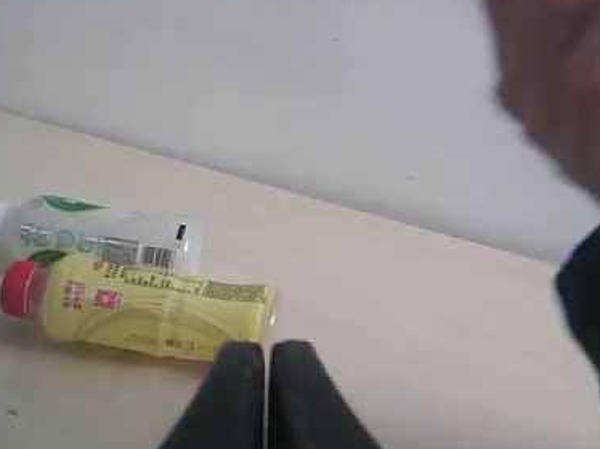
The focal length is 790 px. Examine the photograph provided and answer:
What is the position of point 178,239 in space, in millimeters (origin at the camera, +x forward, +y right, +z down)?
(607, -93, 12)

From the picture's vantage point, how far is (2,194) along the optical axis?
0.75 m

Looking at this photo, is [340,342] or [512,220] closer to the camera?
[340,342]

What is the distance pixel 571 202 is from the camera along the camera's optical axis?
2.407ft

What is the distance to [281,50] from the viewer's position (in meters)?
0.76

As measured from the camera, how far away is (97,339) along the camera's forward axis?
21.64 inches

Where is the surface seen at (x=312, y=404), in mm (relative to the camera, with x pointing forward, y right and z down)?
(96, 1, 21)

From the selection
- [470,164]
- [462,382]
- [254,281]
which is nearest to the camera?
[462,382]

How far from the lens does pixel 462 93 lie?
0.72m

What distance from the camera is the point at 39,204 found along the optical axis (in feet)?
2.05

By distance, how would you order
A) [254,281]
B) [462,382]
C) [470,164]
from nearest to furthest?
[462,382], [254,281], [470,164]

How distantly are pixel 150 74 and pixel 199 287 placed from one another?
348 millimetres

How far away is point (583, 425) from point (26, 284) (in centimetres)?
40.0

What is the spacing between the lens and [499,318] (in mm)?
667

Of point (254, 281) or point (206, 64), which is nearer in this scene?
point (254, 281)

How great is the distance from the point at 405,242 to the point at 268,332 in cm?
24.2

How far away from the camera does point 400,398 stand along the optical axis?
0.57 meters

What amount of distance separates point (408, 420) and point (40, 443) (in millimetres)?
241

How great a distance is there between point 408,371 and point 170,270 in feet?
0.64

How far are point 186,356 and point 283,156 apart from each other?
0.31m

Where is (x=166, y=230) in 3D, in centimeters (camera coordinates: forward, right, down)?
(61.1, -10.4, 0.4)

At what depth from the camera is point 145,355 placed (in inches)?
22.69
